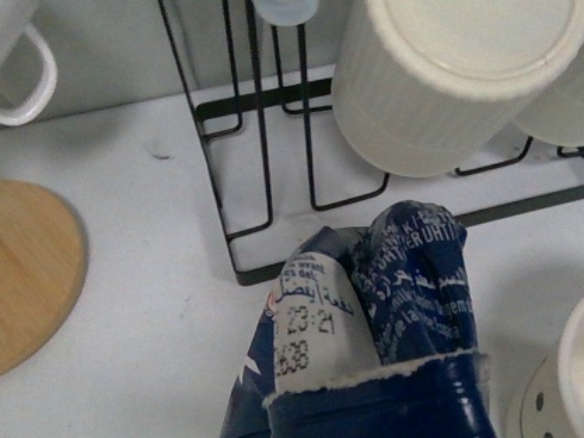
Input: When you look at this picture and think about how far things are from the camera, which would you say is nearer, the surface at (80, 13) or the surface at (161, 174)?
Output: the surface at (80, 13)
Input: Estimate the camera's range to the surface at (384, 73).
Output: around 186 mm
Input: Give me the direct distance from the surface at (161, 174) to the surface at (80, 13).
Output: around 95 mm
